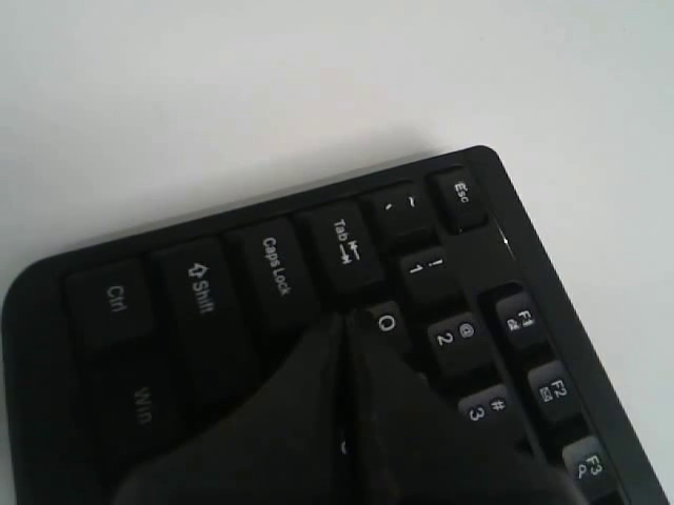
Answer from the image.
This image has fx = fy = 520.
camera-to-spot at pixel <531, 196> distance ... 178 mm
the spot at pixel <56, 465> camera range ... 111 mm
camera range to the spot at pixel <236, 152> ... 158 mm
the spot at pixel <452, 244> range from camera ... 144 mm
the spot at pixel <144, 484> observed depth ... 52 mm
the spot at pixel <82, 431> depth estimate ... 113 mm
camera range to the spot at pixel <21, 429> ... 113 mm
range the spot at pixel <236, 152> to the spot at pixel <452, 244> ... 70 mm
